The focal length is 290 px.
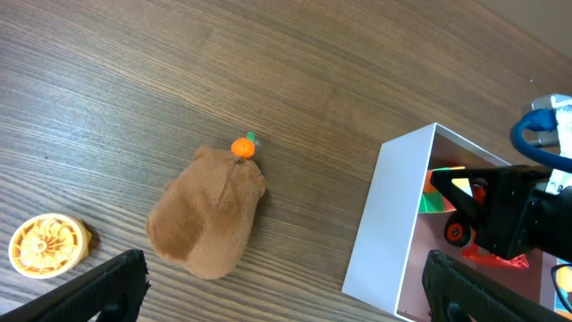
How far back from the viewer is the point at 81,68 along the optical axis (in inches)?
11.32

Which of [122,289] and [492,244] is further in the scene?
[492,244]

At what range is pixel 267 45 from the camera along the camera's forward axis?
358 mm

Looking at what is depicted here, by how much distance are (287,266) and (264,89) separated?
0.20m

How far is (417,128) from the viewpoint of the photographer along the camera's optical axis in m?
0.40

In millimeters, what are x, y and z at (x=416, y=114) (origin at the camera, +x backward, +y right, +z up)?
(-409, 183, 66)

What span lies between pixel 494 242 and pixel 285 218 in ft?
0.63

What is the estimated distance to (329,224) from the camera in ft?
1.10

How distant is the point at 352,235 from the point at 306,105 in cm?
16.5

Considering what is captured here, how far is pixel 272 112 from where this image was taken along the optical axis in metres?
0.34

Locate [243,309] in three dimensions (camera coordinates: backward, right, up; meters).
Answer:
(-0.290, -0.044, -0.148)

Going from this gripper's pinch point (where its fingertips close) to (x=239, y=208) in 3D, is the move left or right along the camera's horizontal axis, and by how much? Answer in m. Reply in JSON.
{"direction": "left", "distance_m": 0.037}

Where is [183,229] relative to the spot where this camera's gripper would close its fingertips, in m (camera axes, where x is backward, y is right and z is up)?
(-0.121, -0.076, -0.017)

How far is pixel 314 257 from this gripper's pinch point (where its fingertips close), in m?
0.24

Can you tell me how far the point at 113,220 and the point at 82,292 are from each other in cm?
23.6

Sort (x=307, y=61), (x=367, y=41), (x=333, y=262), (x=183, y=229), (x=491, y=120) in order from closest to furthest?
(x=183, y=229) < (x=333, y=262) < (x=307, y=61) < (x=367, y=41) < (x=491, y=120)

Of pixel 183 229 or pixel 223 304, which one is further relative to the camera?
pixel 223 304

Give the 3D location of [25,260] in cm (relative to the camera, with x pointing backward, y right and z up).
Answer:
(-22.6, -20.6, -7.8)

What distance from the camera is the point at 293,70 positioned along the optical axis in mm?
362

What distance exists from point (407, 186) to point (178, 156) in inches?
9.25

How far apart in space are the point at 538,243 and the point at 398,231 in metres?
0.10

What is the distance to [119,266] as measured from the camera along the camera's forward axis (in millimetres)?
80

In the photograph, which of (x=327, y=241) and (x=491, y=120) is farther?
(x=491, y=120)

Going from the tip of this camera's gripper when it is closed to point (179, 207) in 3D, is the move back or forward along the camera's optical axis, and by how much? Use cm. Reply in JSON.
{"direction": "forward", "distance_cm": 12.5}

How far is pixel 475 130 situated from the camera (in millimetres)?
440

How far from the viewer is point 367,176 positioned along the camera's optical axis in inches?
14.33

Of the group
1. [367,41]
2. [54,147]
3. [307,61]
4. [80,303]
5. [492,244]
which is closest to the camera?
[80,303]
